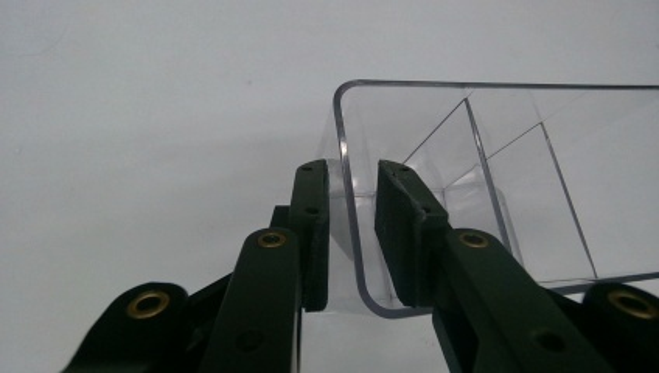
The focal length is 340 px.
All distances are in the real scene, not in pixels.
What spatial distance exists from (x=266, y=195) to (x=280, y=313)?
13.3 cm

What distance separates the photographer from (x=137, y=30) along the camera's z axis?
0.21 meters

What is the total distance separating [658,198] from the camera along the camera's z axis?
0.23 m

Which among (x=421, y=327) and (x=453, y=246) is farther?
(x=421, y=327)

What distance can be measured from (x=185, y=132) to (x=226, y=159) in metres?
0.03

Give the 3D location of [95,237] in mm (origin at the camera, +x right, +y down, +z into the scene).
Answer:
(-113, 24, 162)

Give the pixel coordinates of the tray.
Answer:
(467, 156)

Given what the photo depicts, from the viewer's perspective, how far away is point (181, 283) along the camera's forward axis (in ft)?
0.53

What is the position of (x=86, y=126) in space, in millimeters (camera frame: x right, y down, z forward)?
(-131, -32, 179)

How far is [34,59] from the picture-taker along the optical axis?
0.615ft

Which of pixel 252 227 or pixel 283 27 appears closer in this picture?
pixel 252 227

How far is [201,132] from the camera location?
19.0cm

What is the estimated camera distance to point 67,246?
15.8 centimetres

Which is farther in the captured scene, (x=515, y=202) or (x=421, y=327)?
(x=515, y=202)

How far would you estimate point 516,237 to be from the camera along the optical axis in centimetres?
20.3

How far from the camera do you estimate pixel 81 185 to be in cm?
16.8

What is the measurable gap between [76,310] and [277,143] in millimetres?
124

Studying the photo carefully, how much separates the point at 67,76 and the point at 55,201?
0.241 ft
